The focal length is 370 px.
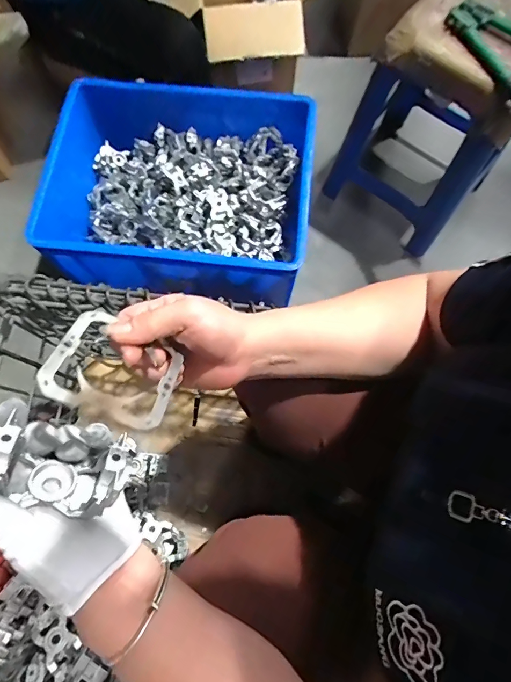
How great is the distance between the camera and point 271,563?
33.7 centimetres

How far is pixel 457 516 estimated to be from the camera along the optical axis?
231 mm

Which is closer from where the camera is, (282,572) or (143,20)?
(282,572)

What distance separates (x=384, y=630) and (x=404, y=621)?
20mm

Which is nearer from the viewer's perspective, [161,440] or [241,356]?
[241,356]

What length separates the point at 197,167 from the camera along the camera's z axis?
83.6 cm

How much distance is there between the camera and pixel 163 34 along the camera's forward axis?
841mm

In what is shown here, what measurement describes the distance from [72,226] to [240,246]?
0.39 m

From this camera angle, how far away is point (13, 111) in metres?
1.22

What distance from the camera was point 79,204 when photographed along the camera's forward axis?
2.852 ft

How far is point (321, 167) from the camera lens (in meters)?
1.19

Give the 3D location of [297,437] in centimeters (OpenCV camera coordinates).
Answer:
(4.4, 10.2, 39.0)

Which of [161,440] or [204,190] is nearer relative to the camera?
[161,440]

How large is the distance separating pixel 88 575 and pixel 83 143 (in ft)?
2.94

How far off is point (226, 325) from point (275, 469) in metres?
0.54

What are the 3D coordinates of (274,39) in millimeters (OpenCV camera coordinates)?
(46, -727, 893)

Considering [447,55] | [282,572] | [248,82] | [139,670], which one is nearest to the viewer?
[139,670]

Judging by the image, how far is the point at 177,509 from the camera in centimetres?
71.1

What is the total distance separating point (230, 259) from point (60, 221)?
40.3 centimetres

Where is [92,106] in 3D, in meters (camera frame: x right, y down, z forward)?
(-0.359, -0.517, 0.816)

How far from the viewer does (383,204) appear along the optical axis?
37.03 inches

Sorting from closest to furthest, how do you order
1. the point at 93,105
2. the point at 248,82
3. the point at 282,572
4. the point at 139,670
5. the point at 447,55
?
1. the point at 139,670
2. the point at 282,572
3. the point at 447,55
4. the point at 93,105
5. the point at 248,82

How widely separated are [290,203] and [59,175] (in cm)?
50.0
